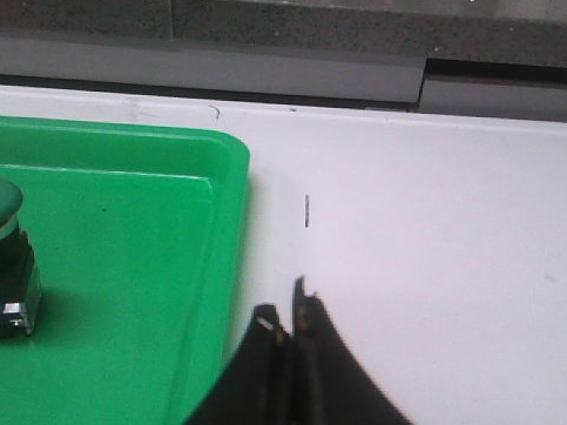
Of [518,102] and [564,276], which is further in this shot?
[518,102]

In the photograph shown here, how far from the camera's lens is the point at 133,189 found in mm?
405

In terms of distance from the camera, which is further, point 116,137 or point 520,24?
point 520,24

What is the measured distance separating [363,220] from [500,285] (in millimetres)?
97

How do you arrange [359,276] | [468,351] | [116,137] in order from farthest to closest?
[116,137] > [359,276] > [468,351]

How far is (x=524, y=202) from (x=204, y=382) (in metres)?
0.285

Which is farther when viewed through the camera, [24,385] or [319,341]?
[24,385]

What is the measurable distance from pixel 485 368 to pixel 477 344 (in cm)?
1.6

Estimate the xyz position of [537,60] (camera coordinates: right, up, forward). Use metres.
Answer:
(0.217, 0.130, 0.494)

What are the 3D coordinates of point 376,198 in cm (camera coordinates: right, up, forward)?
(6.7, 1.0, 42.0)

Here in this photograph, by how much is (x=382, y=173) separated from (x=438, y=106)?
0.440 ft

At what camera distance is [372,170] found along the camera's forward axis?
451 mm

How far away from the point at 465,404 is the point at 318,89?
1.087 feet

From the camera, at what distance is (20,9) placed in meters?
0.484

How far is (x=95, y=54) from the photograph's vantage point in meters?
0.517

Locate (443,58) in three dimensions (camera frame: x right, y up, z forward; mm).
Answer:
(138, 133, 496)

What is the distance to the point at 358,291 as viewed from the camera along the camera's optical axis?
34.0 cm

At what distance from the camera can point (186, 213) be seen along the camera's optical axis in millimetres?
387

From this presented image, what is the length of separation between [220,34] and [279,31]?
0.170 feet

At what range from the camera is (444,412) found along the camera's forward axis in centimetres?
27.8

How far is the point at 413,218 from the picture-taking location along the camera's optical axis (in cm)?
40.2

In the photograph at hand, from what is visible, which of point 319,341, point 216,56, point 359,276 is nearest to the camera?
point 319,341

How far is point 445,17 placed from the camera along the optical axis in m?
0.475
